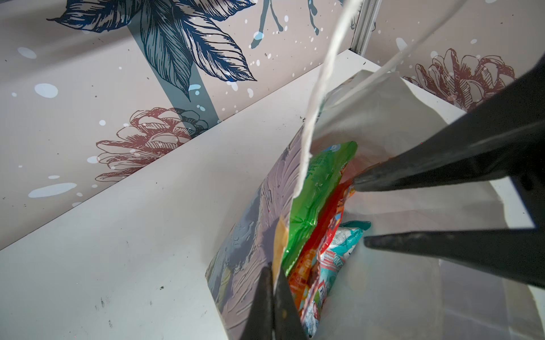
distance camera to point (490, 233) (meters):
0.06
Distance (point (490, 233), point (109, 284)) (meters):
0.48
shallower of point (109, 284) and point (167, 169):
point (109, 284)
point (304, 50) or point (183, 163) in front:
point (183, 163)
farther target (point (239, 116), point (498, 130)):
point (239, 116)
